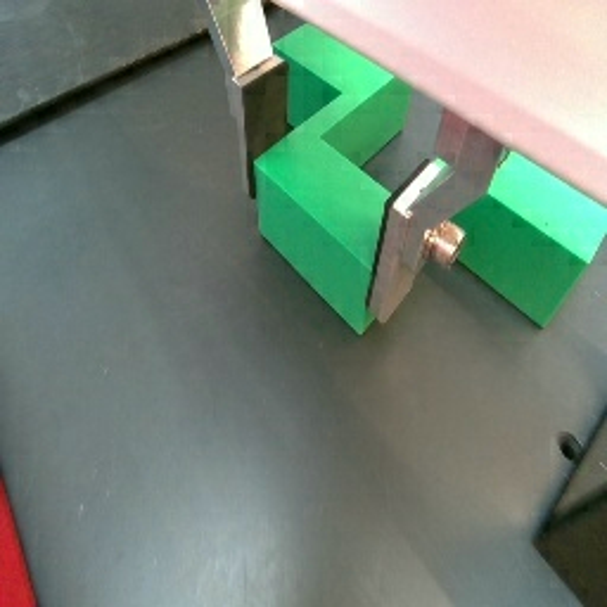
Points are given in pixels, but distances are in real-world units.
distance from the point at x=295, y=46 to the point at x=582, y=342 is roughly 178mm
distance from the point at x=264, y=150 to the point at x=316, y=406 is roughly 87mm
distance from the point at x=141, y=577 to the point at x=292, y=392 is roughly 64mm
